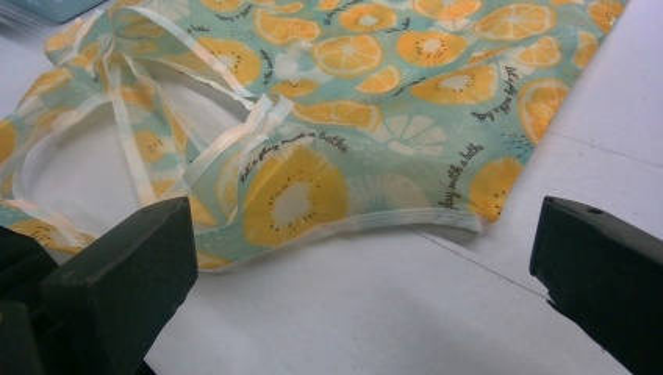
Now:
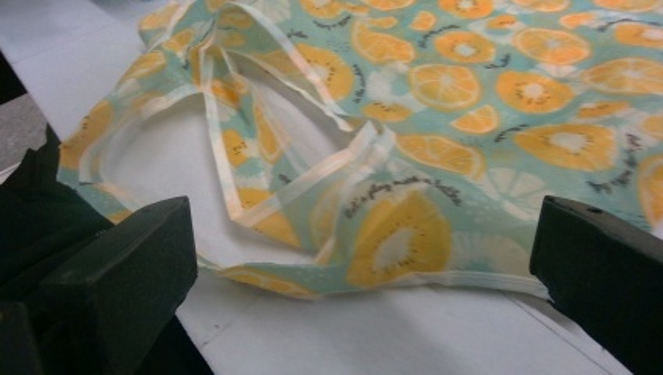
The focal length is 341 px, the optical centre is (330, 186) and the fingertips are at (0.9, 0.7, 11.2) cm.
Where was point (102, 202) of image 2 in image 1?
[5, 215]
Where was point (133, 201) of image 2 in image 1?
[45, 211]
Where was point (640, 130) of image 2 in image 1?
[517, 62]
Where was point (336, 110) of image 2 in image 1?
[245, 93]
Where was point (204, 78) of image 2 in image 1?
[111, 86]
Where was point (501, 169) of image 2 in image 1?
[396, 117]
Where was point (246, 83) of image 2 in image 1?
[151, 83]
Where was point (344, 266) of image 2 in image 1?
[237, 224]
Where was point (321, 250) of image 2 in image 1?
[228, 220]
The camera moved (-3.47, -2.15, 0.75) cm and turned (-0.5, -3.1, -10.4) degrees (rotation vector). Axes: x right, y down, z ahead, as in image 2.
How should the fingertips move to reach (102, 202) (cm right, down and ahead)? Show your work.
Match in image 1: (5, 215)
Lens distortion: small
Corrected for the turn = (5, 215) rotated by (0.5, 3.1, 10.4) degrees = (39, 156)
Disparity in x = 39 - 102 = -63 px
Pixels from centre = 39 - 330 = -291 px
Depth = (focal length * move right - pixels from centre * move ahead) / disparity = (341 * (-3.47) - (-291) * 0.75) / (-63) = (-1183.27 - (-218.25)) / (-63) = -965.02 / (-63) = 15.3 cm
Right of the camera ≈ -10.4 cm
Down from the camera ≈ 0.7 cm
Offset = (right, down, depth) - fingertips = (-10.4, 0.7, 15.3) - (0.9, 0.7, 11.2) = (-11.3, 0.0, 4.1) cm
Between the fingers? no
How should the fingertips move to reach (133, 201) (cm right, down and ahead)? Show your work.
Match in image 1: (45, 211)
Lens distortion: small
Corrected for the turn = (45, 211) rotated by (0.5, 3.1, 10.4) degrees = (75, 159)
Disparity in x = 75 - 133 = -58 px
Pixels from centre = 75 - 330 = -255 px
Depth = (focal length * move right - pixels from centre * move ahead) / disparity = (341 * (-3.47) - (-255) * 0.75) / (-58) = (-1183.27 - (-191.25)) / (-58) = -992.02 / (-58) = 17.1 cm
Right of the camera = (x - centre x) * depth / focal length = (133 - 330) * 17.1 / 341 = -9.9 cm
Down from the camera = (y - centre y) * depth / focal length = (201 - 186) * 17.1 / 341 = 0.8 cm
Offset = (right, down, depth) - fingertips = (-9.9, 0.8, 17.1) - (0.9, 0.7, 11.2) = (-10.8, 0.1, 5.9) cm
Between the fingers? no
